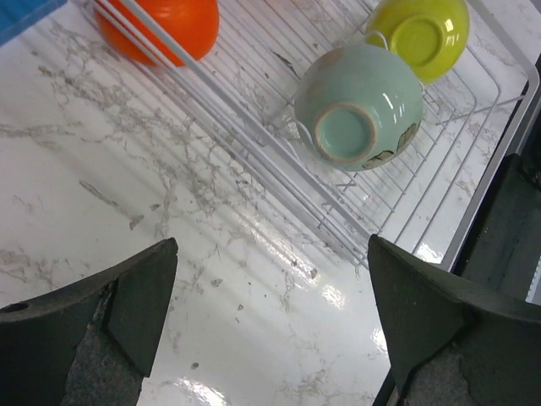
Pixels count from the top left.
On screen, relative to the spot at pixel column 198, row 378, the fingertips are higher.
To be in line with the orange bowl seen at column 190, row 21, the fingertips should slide 7.1 centimetres left.
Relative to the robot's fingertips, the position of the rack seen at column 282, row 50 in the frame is higher.
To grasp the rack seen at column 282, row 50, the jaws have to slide right.
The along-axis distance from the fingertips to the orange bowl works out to 22.0 centimetres.
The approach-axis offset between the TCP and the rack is 30.4 centimetres.
